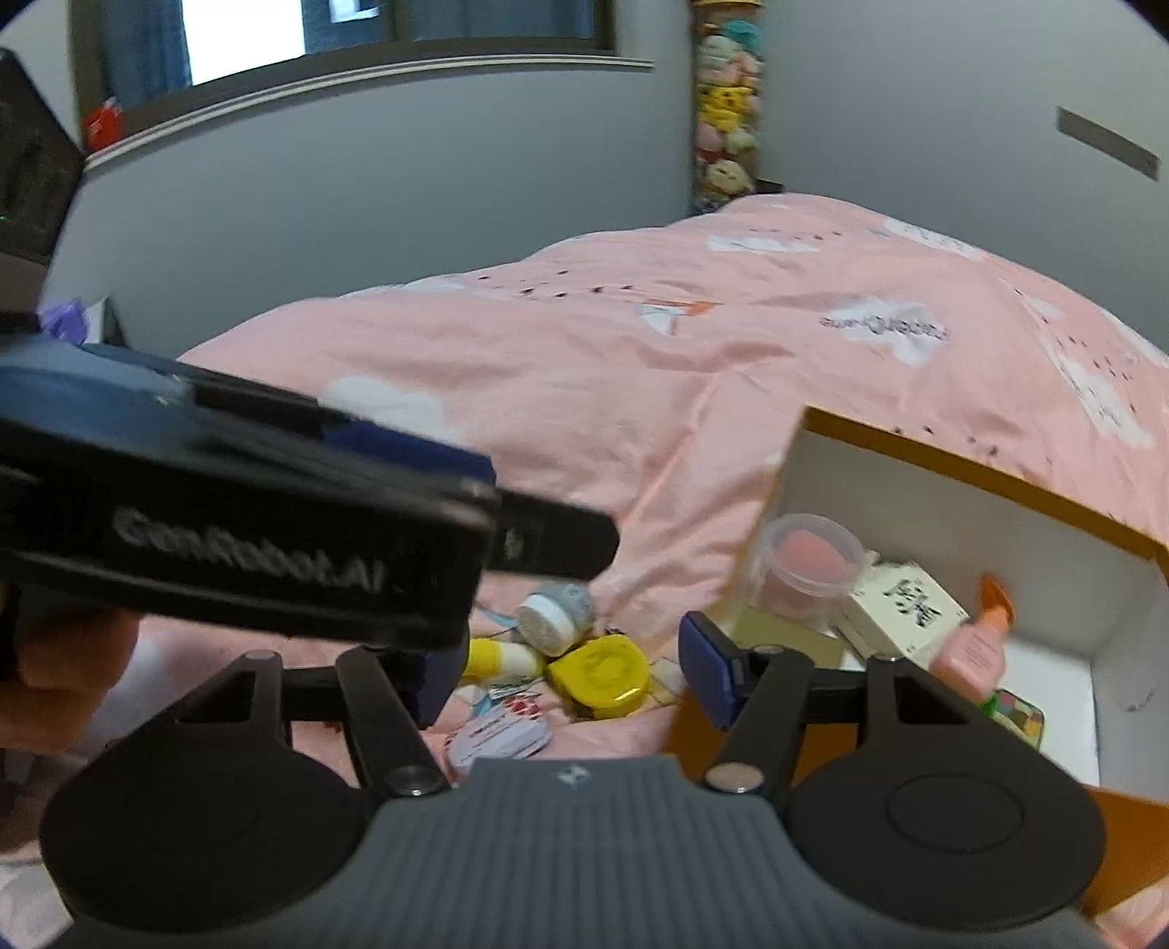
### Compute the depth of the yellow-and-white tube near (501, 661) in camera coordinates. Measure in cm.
About 31.6 centimeters

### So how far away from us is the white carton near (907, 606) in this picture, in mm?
About 285 millimeters

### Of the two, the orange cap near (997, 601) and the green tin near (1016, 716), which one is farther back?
The orange cap

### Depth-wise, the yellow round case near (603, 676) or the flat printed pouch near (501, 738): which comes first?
The flat printed pouch

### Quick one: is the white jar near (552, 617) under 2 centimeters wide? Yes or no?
No

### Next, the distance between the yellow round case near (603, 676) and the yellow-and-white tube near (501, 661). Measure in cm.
About 6.2 centimeters

